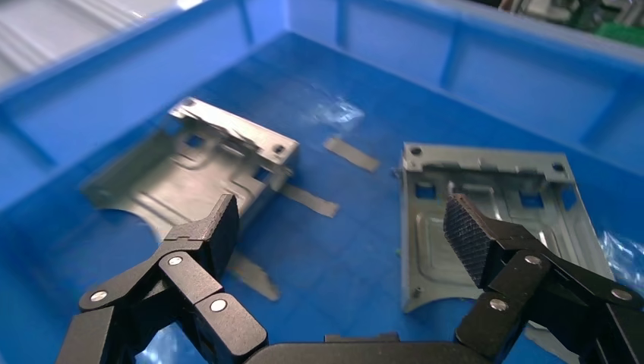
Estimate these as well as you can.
1. Is distance camera to the surface at (315, 294) smaller than 30 cm? Reply YES or NO.
YES
2. Q: distance between the surface at (460, 313) and the surface at (315, 294)? Reply in plain English.
The vector from the surface at (460, 313) to the surface at (315, 294) has a length of 8.1 cm.
3. Depth order question: does the surface at (416, 107) come after the surface at (460, 313) going away from the camera? Reply YES or NO.
YES
4. Tell me whether the surface at (353, 105) is closer to the camera than the surface at (576, 320). Reply YES or NO.
NO
5. Need depth of the surface at (203, 165) from the camera. Reply in plain English.
Relative to the camera, the surface at (203, 165) sits at a depth of 24.4 cm.
6. What is the direct line distance between the surface at (503, 103) and the surface at (416, 107)? Reply in plain English.
The distance of the surface at (503, 103) from the surface at (416, 107) is about 6.7 cm.
7. How far does the camera sit from the surface at (503, 103)? Reply in plain English.
Looking through the camera, the surface at (503, 103) is about 26.2 cm away.
